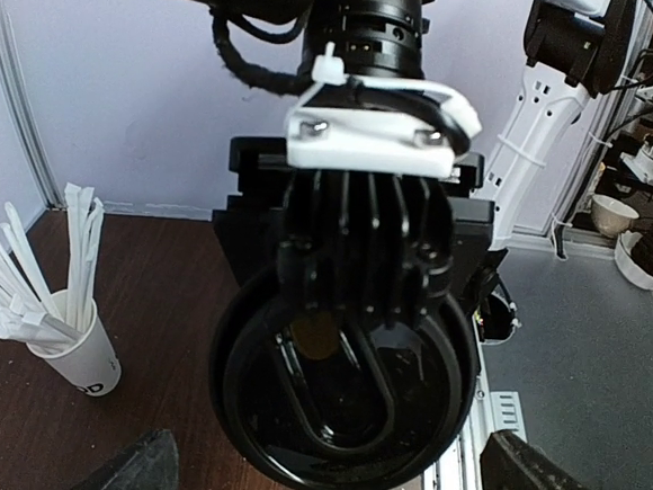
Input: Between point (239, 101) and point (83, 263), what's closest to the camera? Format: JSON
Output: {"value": "point (83, 263)"}
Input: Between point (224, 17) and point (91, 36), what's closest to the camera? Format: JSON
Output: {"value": "point (224, 17)"}
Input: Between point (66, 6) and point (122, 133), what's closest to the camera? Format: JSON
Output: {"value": "point (66, 6)"}
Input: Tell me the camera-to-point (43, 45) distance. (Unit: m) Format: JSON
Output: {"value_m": 0.468}
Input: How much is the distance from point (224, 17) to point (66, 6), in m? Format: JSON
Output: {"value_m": 0.557}
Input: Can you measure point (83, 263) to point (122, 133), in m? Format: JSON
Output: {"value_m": 0.372}
